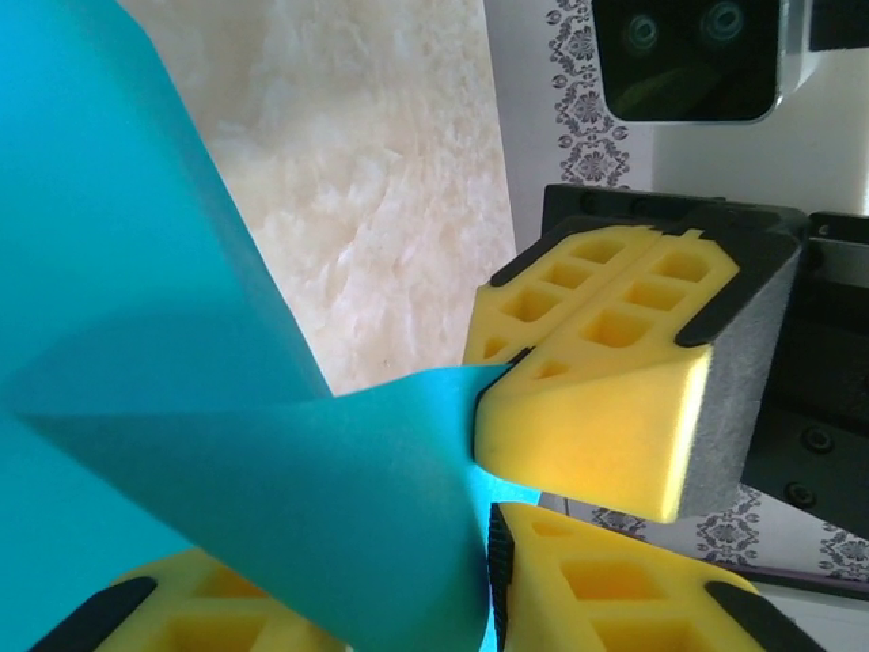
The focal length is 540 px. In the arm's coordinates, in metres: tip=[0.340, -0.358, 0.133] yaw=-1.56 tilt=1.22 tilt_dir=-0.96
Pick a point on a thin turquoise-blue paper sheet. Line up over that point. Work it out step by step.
Thin turquoise-blue paper sheet: at (327, 526)
Going straight down, the gripper lands at: (34, 476)
Error right in the picture: about -0.038 m (measured parallel to the ground, though from here the point appears right of the landing spot)
Error up in the picture: about 0.008 m (measured parallel to the ground, though from here the point appears below the landing spot)
Picture right, in the arm's axes = (cos(yaw), sin(yaw)) = (cos(-1.56), sin(-1.56)) = (0.011, -1.000)
Picture up, in the arm's axes = (-sin(yaw), cos(yaw)) = (1.000, 0.011)
Move = error right * picture right + error up * picture up = -0.038 * (0.011, -1.000) + 0.008 * (1.000, 0.011) = (0.008, 0.038) m
Target = tip + move = (0.340, -0.358) + (0.008, 0.038) = (0.348, -0.320) m
Length of the move = sqrt(0.008^2 + 0.038^2) = 0.039 m
Already lined up (within 0.02 m)? 0.039 >= 0.02, so no
